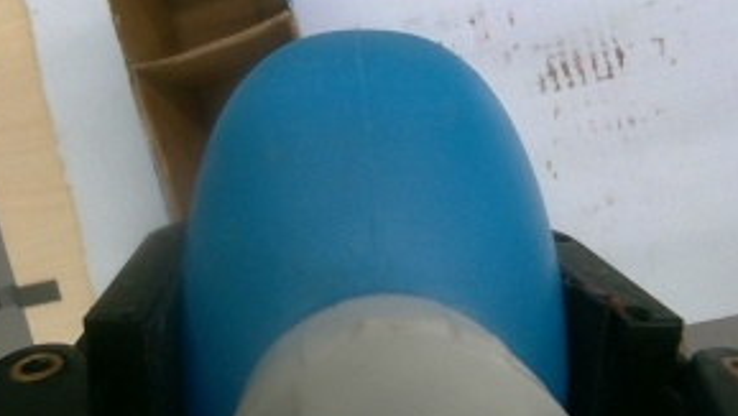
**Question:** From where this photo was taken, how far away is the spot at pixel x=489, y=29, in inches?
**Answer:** Approx. 18.7in.

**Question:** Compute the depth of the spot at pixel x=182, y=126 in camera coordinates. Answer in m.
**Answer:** Approx. 0.373m.

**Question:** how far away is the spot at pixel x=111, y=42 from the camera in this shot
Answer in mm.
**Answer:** Approx. 458mm.

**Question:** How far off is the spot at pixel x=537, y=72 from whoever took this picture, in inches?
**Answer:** Approx. 19.0in.

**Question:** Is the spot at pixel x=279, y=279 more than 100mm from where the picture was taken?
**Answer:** No.

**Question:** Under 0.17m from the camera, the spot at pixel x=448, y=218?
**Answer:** Yes.

